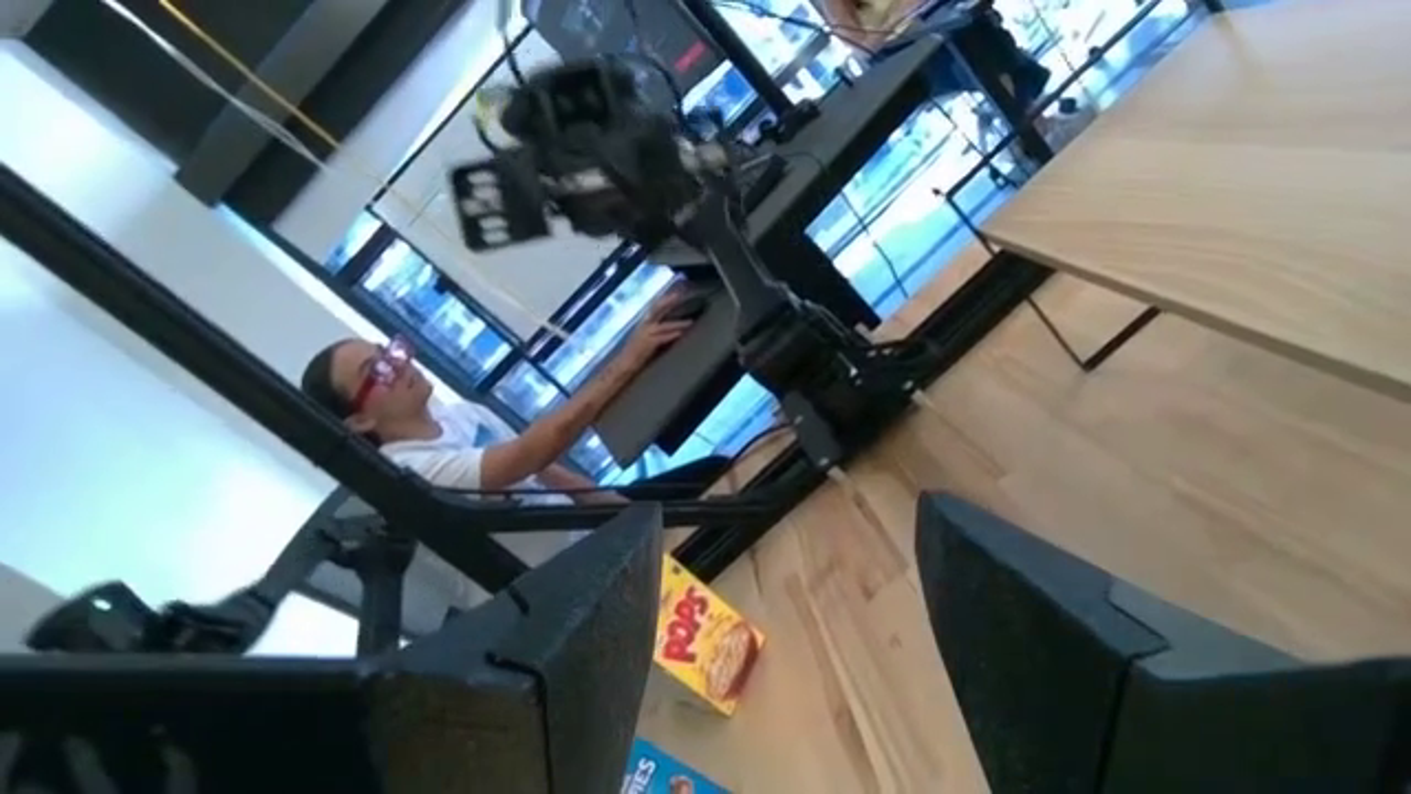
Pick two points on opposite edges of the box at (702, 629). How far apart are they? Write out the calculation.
Actual size ≈ 7.4 cm
Edges: (666, 674), (725, 602)
Size in pixels = sqrt((725 - 666)^2 + (674 - 602)^2) = 93 px
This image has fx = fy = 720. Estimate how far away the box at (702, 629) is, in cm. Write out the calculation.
Depth = focal length * actual size / size in pixels = 720 * 7.4 / 93 = 57.3 cm
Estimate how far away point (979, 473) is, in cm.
55.7
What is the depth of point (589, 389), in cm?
129.2
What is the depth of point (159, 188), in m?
3.11
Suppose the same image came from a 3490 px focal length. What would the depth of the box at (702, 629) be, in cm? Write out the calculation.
Depth = focal length * actual size / size in pixels = 3490 * 7.4 / 93 = 277.7 cm
